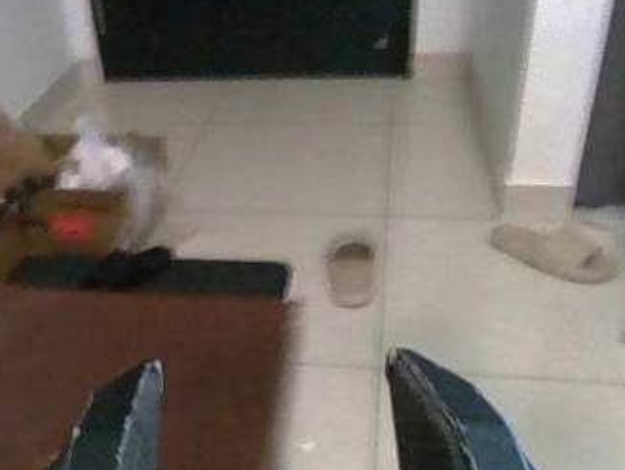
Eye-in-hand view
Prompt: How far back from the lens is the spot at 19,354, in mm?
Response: 356 mm

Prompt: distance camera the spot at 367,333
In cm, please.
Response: 132.6 cm

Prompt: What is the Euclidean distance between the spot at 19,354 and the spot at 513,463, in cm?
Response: 31.9 cm

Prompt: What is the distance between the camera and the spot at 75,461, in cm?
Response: 8.0 cm

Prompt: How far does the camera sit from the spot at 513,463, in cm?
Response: 8.2 cm

